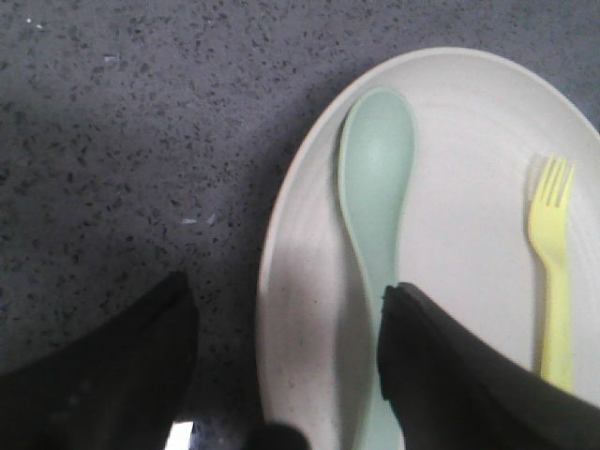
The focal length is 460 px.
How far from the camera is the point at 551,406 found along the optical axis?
67mm

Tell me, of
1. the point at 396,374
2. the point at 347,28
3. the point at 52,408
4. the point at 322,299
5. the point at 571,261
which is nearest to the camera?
the point at 52,408

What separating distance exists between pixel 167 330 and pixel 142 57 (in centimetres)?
11.2

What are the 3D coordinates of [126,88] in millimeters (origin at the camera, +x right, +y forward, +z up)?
(-62, 165, 41)

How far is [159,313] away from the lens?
0.317ft

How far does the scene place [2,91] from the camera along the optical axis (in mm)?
147

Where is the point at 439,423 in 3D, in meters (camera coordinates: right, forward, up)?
(0.025, 0.085, -0.040)

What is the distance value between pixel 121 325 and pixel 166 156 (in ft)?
0.292

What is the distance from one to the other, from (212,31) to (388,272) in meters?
0.120

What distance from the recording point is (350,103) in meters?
0.174

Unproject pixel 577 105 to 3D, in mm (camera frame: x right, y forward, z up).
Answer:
(175, 294, 63)

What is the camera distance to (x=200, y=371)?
158 mm

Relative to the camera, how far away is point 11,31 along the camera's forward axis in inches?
5.99

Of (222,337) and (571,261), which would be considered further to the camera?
(571,261)

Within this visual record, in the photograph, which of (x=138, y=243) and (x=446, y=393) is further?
(x=138, y=243)

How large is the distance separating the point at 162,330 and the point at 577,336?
0.231m

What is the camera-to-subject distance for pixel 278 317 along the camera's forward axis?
167 mm

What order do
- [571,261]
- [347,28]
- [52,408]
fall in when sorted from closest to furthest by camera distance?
[52,408] < [347,28] < [571,261]

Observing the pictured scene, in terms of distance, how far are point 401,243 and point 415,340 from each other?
0.107 meters

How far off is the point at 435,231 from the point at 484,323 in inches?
1.95

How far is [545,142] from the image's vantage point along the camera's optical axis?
0.238m

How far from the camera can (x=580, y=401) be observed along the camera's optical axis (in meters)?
0.069

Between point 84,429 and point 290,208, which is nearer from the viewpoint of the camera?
point 84,429
